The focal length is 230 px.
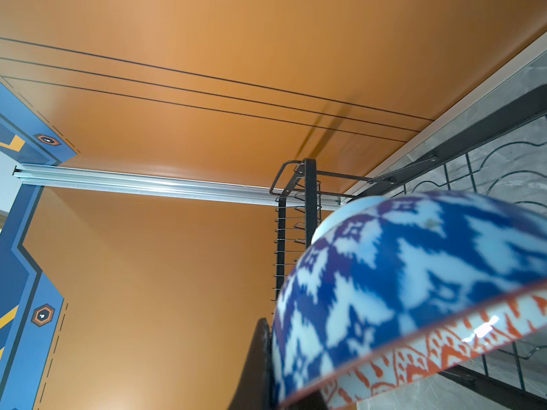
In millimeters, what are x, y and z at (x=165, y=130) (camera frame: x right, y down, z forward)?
(-232, -152, 495)

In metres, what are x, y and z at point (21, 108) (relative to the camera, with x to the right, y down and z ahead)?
(-0.482, -0.174, 0.444)

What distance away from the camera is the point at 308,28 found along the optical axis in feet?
0.958

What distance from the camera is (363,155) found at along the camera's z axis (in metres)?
0.567

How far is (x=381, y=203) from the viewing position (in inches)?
2.80

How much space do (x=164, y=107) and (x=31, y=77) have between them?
0.651 ft

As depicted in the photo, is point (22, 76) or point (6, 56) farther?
point (22, 76)

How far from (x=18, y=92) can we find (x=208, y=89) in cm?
33.5

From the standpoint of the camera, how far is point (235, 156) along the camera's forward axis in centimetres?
59.0

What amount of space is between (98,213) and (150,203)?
0.135 m

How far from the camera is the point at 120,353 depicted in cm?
59.0

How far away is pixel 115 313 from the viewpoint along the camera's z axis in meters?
0.612

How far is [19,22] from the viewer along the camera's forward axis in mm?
297

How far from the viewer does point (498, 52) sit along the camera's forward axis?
12.32 inches

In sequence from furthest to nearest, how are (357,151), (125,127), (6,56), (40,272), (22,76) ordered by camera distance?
1. (40,272)
2. (357,151)
3. (125,127)
4. (22,76)
5. (6,56)

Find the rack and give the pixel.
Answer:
(490,117)

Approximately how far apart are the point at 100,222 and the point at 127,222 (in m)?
0.068

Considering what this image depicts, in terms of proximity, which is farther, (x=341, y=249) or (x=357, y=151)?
(x=357, y=151)
